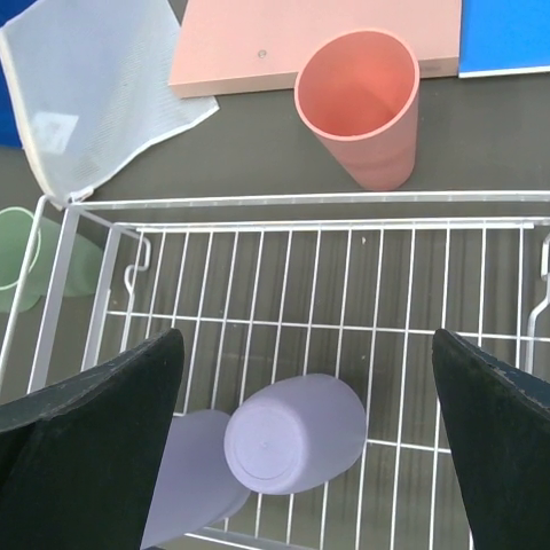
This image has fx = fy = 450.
gripper approach offset of the green cup at <1, 241> - 22.4 centimetres
sideways offset of the green cup at <1, 241> from fingertips - left by 30.1 centimetres
